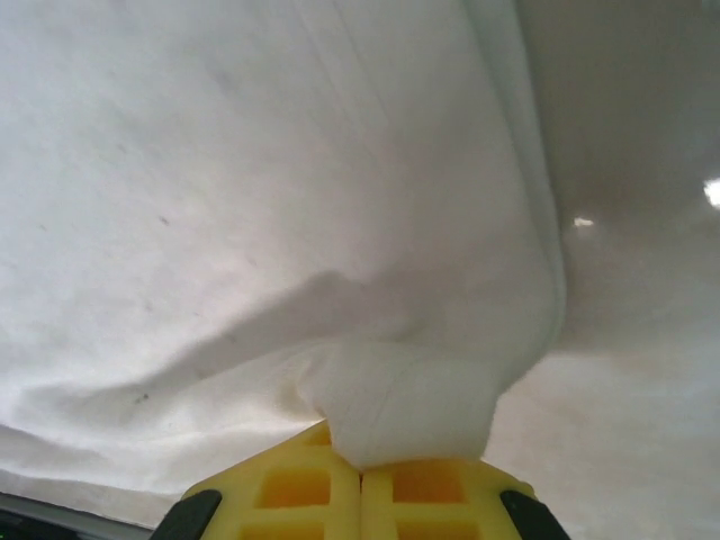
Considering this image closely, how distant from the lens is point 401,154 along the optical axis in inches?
2.92

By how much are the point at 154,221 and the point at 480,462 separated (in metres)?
0.087

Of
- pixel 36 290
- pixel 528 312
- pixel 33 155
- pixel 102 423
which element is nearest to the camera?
pixel 528 312

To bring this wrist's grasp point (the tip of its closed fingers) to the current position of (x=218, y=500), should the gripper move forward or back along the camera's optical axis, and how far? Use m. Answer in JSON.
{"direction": "back", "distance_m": 0.032}

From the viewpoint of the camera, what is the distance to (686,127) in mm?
59

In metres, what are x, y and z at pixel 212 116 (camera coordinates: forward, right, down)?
(0.082, -0.027, -0.029)

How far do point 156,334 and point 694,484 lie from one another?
0.478 ft

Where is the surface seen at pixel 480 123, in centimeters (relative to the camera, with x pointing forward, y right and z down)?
(6.7, 1.8, -2.3)

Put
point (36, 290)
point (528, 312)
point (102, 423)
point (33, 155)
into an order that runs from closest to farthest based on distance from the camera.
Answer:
point (528, 312), point (33, 155), point (36, 290), point (102, 423)

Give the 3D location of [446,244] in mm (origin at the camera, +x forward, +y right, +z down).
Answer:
(82, 16, -6)

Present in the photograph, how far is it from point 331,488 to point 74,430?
0.187 metres

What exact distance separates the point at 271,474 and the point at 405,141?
0.058m

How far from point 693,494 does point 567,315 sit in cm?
6.0

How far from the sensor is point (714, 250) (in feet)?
0.220

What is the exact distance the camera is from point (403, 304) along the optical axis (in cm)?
9.4

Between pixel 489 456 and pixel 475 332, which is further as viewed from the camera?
pixel 489 456

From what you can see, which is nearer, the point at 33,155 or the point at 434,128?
the point at 434,128

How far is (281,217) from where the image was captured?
91mm

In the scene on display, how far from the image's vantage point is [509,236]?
76 mm

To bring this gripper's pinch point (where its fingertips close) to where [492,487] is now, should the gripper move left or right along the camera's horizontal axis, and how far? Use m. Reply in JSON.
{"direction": "right", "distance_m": 0.018}

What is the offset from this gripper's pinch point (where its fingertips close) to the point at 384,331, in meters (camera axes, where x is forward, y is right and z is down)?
(0.006, 0.005, -0.023)

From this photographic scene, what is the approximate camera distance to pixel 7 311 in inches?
6.32

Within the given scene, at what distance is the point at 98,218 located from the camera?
0.111 meters

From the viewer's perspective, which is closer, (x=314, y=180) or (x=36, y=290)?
(x=314, y=180)

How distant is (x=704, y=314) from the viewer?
0.242ft

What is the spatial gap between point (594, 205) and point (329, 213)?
0.046 meters

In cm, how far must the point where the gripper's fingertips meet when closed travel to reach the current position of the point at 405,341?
2.3
